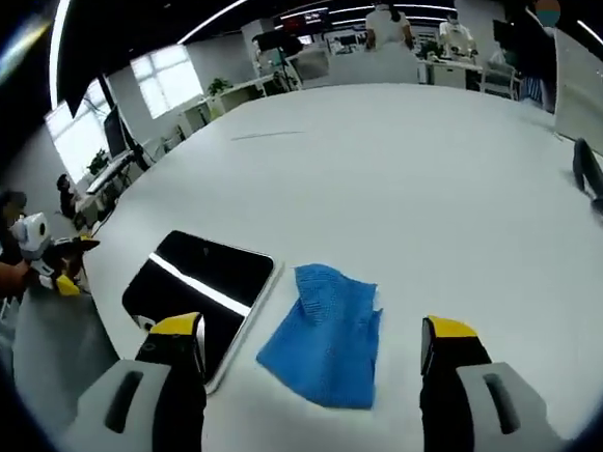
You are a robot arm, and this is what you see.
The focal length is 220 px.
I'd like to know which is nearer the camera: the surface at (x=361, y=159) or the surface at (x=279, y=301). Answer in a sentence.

The surface at (x=279, y=301) is nearer the lens.

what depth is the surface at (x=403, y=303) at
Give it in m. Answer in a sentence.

That's 0.166 metres.

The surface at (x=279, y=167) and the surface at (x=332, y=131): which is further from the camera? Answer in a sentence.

The farther one is the surface at (x=332, y=131).

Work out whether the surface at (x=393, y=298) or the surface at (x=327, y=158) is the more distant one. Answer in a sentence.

The farther one is the surface at (x=327, y=158).

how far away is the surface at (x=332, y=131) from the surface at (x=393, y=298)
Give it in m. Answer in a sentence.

It's about 0.404 metres.

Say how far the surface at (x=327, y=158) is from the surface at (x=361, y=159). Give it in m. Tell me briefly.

~0.063 metres

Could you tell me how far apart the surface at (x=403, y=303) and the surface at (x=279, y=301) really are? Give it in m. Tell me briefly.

Roughly 0.113 metres.

